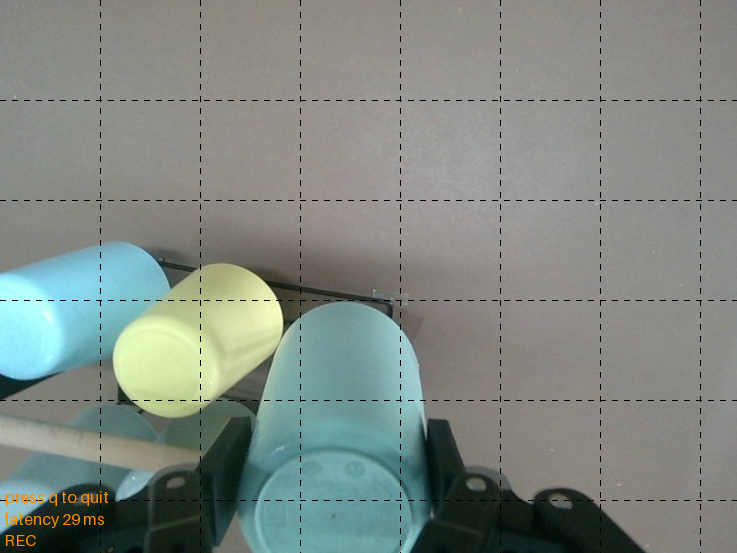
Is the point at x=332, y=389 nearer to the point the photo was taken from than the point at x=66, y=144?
Yes
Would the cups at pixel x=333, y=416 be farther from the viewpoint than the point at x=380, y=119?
No
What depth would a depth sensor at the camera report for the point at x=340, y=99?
~354 mm
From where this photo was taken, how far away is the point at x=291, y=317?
~382 mm
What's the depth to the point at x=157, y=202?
~375 mm
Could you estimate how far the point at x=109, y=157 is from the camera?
~371 mm
